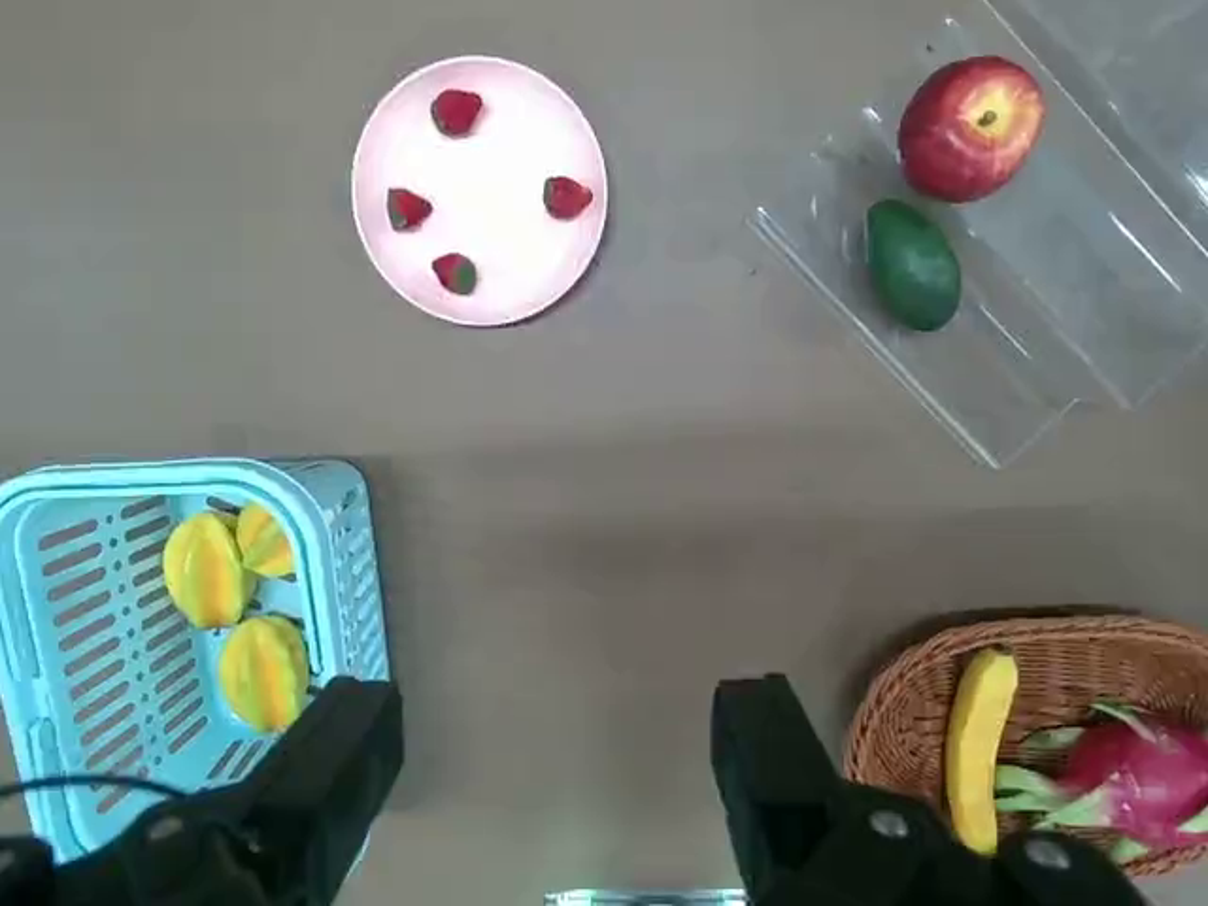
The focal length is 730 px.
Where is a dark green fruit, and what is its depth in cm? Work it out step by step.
Pixel: (912, 263)
Opposite edges: (880, 203), (941, 326)
Size in the image = sqrt((941 - 880)^2 + (326 - 203)^2) = 137 px
True size ≈ 9.8 cm
Depth = focal length * true size / size in the image = 730 * 9.8 / 137 = 52.2 cm
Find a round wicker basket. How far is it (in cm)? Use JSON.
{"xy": [1076, 659], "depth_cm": 63.7}
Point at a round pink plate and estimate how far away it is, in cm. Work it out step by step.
Pixel: (484, 178)
Opposite edges: (480, 57), (480, 325)
Size in the image = 325 - 57 = 268 px
True size ≈ 19.9 cm
Depth = focal length * true size / size in the image = 730 * 19.9 / 268 = 54.2 cm
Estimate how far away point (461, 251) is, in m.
0.584
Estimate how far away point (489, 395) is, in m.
0.617
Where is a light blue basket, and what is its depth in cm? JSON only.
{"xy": [106, 678], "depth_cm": 55.2}
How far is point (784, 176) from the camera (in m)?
0.570
